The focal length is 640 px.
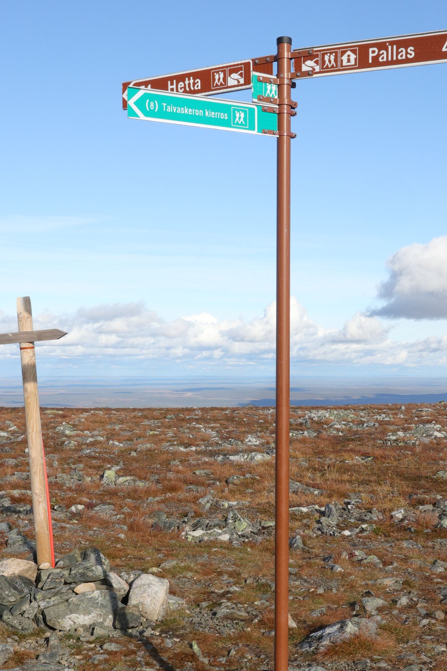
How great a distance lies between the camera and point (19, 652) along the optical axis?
872 cm

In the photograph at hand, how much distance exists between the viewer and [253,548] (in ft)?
47.3

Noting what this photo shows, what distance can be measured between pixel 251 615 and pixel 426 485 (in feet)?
39.8

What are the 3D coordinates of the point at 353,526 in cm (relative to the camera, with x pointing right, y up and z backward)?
(334, -491, -1627)

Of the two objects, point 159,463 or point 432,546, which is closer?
point 432,546

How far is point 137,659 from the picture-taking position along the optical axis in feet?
28.3

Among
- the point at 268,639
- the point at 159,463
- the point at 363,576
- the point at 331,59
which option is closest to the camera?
the point at 331,59

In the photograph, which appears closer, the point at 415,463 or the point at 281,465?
the point at 281,465

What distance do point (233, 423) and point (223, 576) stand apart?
89.7ft

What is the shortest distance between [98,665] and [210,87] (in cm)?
726

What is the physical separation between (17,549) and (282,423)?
9.69m

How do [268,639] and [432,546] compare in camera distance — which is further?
[432,546]

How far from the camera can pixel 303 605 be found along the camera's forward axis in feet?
36.0

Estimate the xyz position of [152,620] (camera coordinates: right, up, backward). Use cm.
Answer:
(-111, -451, -991)

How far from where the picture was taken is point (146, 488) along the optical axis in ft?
65.8

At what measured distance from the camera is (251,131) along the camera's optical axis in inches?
253

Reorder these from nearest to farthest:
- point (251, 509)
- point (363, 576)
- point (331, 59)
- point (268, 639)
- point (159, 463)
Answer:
point (331, 59)
point (268, 639)
point (363, 576)
point (251, 509)
point (159, 463)

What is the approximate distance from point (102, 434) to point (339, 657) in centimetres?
2609

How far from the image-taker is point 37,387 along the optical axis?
1047 cm

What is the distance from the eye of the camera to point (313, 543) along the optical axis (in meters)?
14.7

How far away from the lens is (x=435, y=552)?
46.3 ft

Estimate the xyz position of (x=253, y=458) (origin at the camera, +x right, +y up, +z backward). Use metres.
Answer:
(1.20, -4.93, -25.46)

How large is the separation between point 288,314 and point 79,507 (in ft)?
42.3
